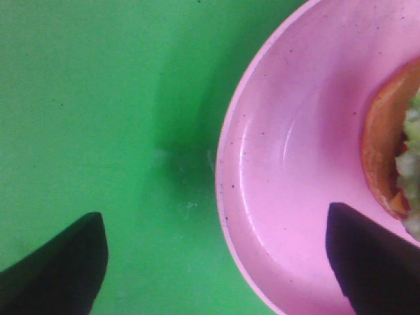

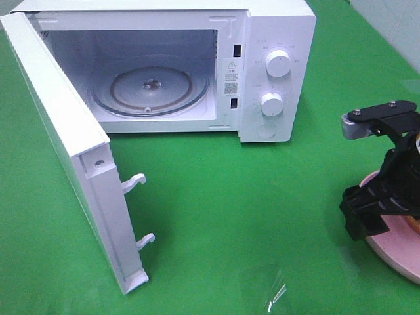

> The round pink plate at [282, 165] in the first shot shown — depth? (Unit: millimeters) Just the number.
187
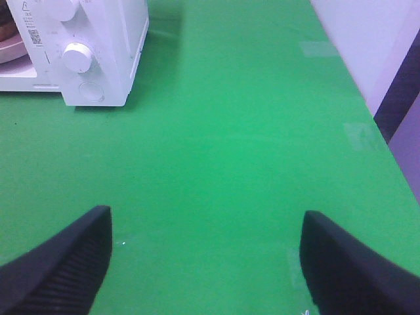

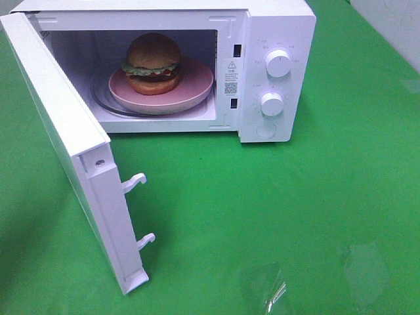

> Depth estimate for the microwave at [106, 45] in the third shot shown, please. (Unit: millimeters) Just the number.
437
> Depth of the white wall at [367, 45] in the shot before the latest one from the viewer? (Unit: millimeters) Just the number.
562
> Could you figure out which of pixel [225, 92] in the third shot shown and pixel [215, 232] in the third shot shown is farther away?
pixel [225, 92] in the third shot shown
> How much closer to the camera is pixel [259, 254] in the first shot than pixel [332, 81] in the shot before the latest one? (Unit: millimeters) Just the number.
390
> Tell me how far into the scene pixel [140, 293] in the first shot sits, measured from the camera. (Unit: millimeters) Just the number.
206
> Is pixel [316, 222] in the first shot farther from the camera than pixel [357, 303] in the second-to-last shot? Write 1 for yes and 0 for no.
1
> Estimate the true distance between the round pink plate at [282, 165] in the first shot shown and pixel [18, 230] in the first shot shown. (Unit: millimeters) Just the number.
156
